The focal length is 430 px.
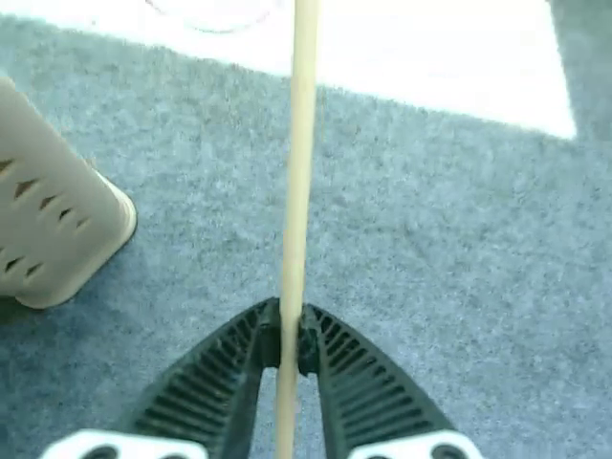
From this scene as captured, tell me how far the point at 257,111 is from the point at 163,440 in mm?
217

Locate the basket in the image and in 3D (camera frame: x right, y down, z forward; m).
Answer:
[48, 230], at (-0.102, 0.000, 0.165)

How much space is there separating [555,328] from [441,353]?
0.074 metres

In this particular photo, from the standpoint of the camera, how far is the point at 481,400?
244mm

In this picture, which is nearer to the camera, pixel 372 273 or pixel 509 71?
pixel 372 273

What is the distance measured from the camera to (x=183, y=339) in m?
0.226

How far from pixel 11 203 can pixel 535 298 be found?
265 mm

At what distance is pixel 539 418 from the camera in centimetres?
24.5

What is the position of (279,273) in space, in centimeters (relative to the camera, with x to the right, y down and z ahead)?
(-2.1, 2.4, 24.2)

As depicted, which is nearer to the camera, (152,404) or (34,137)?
(152,404)

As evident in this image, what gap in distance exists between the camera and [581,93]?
0.299 metres

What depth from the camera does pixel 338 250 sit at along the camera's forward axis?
0.823 ft

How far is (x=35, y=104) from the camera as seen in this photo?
24.2 centimetres

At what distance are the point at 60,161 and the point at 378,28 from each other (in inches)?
8.58

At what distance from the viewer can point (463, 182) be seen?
0.272 meters

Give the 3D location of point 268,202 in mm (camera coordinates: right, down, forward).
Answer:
(-29, -16, 250)

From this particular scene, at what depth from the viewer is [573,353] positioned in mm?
257
